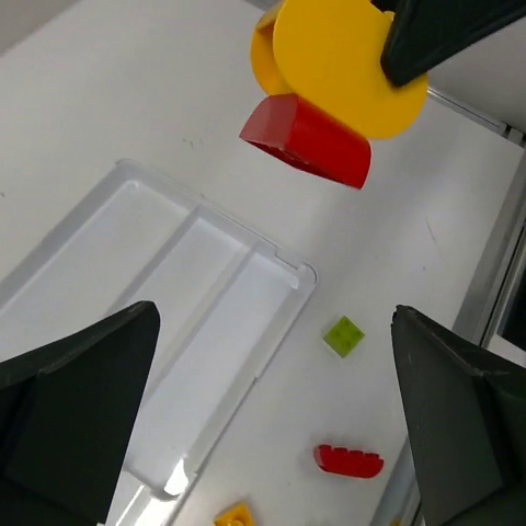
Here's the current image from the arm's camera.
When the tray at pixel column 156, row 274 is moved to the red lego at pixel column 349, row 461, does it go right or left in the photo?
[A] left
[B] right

[B] right

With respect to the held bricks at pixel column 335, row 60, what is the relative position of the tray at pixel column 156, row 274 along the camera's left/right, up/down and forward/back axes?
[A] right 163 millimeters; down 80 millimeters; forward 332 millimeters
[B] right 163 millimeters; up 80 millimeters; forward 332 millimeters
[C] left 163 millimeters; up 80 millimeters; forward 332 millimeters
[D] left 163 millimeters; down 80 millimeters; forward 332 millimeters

[D] left 163 millimeters; down 80 millimeters; forward 332 millimeters

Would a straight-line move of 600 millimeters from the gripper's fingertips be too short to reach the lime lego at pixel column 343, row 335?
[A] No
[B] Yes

[A] No

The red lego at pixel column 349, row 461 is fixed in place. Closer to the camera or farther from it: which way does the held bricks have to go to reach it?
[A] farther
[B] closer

[A] farther

